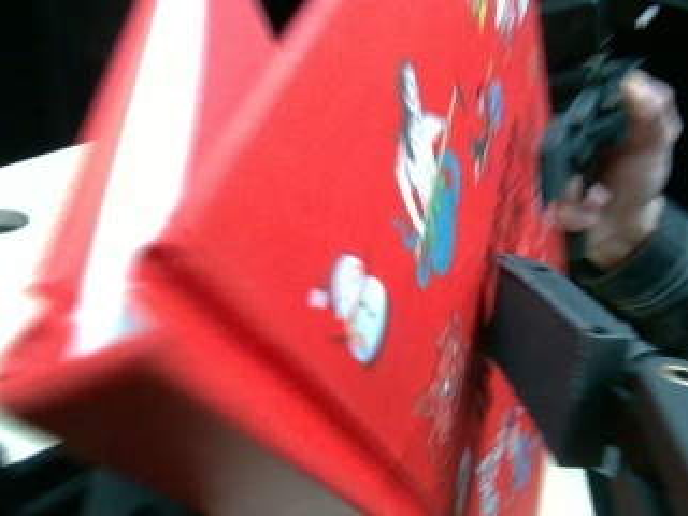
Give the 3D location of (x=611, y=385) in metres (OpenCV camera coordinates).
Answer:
(0.045, 0.022, 0.077)

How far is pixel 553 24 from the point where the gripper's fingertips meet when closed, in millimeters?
203

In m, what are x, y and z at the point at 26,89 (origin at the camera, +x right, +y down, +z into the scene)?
(-0.941, -0.501, 1.387)

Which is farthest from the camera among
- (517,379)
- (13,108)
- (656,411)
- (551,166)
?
(13,108)

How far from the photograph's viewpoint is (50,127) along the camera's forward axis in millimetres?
1484

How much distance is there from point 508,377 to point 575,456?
1.9cm

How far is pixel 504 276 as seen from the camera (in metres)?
0.096

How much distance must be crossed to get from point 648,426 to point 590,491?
0.278 m

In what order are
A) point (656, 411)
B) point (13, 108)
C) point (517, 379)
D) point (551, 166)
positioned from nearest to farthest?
point (656, 411) < point (517, 379) < point (551, 166) < point (13, 108)

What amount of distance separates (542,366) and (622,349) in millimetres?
14

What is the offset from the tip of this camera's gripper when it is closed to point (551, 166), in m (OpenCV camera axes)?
(0.067, -0.042, 0.060)

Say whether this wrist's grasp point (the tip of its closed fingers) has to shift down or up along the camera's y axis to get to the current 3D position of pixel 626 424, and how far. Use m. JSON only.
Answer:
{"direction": "down", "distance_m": 0.019}

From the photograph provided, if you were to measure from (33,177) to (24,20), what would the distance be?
118.0 cm

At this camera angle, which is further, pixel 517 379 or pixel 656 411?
pixel 517 379

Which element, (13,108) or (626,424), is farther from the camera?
(13,108)

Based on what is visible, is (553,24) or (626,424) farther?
(553,24)

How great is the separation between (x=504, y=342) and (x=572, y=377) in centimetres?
1.8

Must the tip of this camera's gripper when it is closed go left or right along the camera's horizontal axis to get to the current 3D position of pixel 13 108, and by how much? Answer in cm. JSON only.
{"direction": "left", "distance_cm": 97.6}

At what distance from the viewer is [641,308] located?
0.360 m

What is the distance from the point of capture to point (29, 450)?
0.803 ft

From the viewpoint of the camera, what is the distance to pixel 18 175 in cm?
48.5

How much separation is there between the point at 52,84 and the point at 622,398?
1.727m

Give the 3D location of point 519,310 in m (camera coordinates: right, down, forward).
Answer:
(0.035, 0.010, 0.093)

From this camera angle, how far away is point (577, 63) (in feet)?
0.796

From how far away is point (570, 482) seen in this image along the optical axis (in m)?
0.290

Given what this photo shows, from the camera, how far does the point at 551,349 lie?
84mm

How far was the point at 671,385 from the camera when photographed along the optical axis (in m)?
0.069
